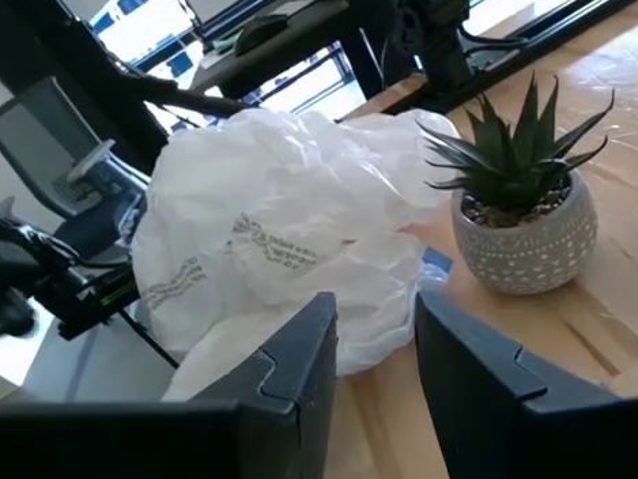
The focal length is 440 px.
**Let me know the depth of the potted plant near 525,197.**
27 centimeters

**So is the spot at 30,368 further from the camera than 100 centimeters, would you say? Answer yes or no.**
yes

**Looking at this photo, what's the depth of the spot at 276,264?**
34 centimeters

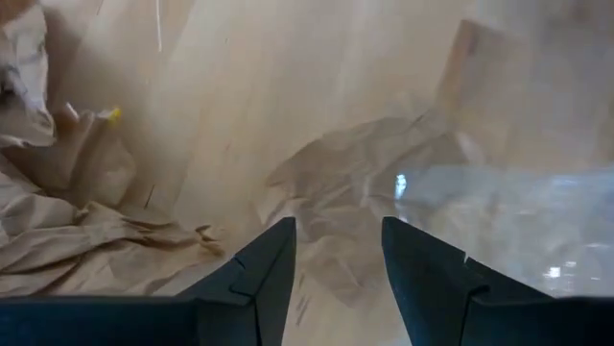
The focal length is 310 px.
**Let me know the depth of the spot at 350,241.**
15 centimeters

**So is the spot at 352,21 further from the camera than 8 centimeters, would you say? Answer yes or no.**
yes

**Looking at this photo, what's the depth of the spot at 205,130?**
15 centimeters

